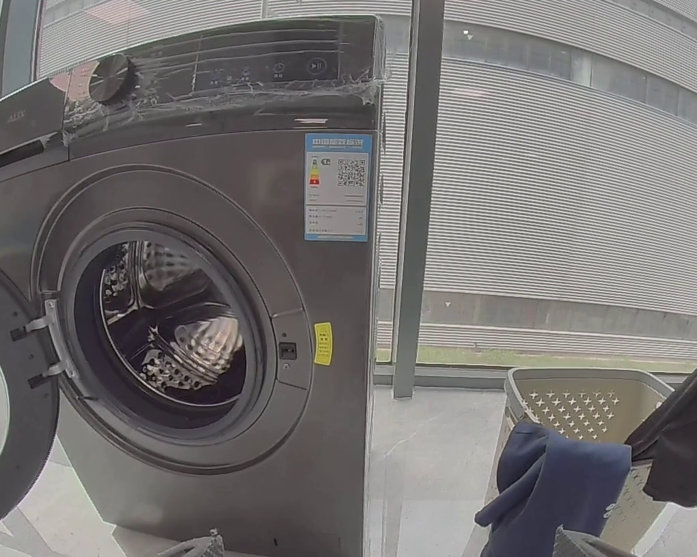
Let me know the depth of the point at (x=565, y=208). [cm] Number only. Answer: 110.6
I want to know how far the point at (x=555, y=97) is from the camera. [cm] Number only. Answer: 101.9
What distance separates the point at (x=461, y=234) from the camera (cm)? Number only. Answer: 116.2
How much farther away does the point at (x=514, y=143) sit than the point at (x=326, y=37) (cm)? Number only. Answer: 73.6
How far from the camera would you say the point at (x=662, y=220) is (cm)? Number only. Answer: 107.0
how far away is the point at (x=304, y=244) from the camera in this shot
[cm] Number only. Answer: 39.1
